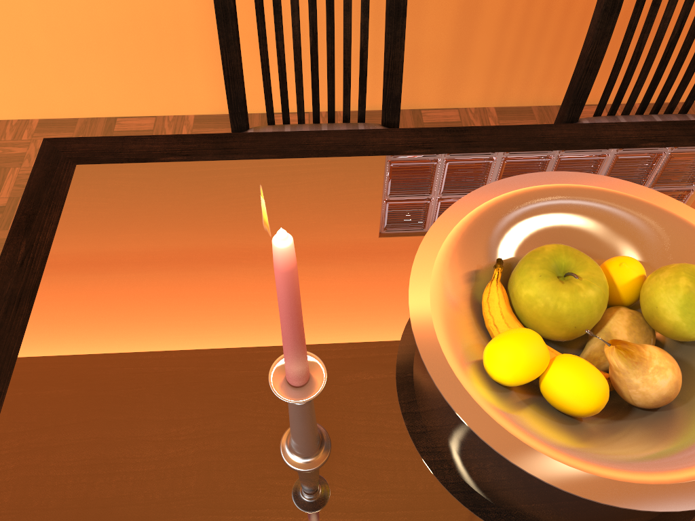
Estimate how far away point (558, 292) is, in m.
0.52
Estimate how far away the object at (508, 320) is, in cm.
53.3
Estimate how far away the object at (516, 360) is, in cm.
49.3
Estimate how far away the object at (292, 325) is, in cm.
38.8
